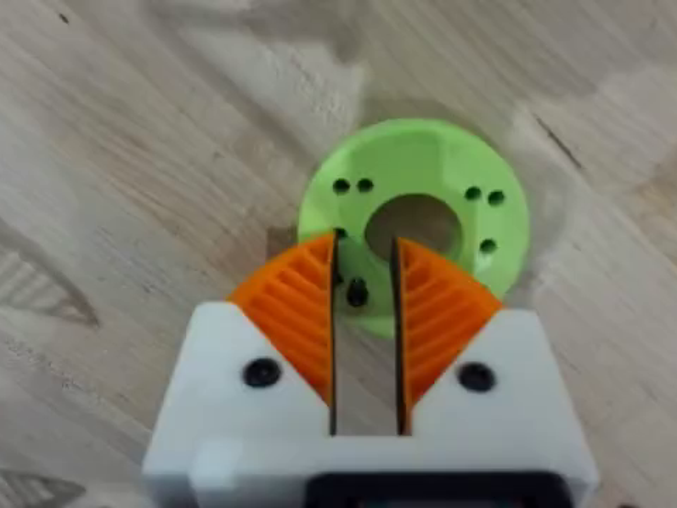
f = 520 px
Please identify which of point (145, 92) and point (76, 311) is nearest the camera.
Answer:
Point (145, 92).
distance camera point (215, 480)
Answer:
0.096 m.
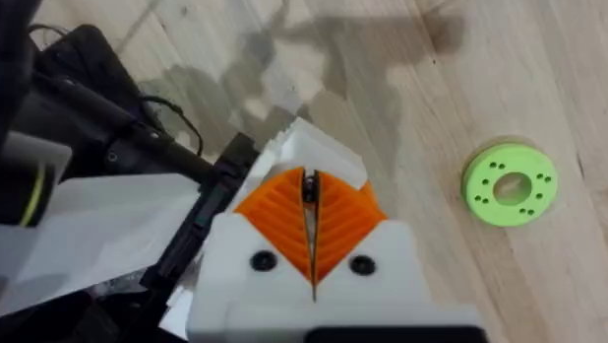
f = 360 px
Please identify which of point (85, 83) and point (311, 309) is nearest the camera.
Answer:
Point (311, 309).
distance camera point (588, 226)
Answer:
0.392 m.
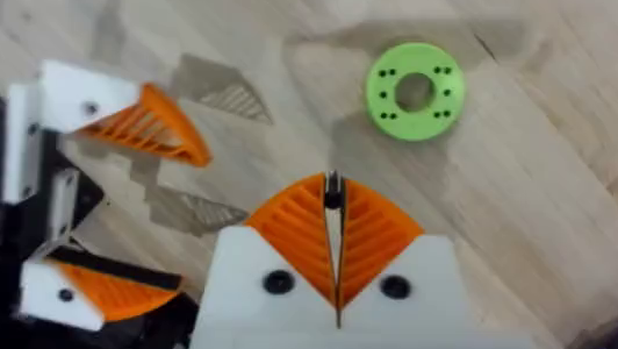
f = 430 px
distance camera point (149, 121)
Answer:
0.263 m.
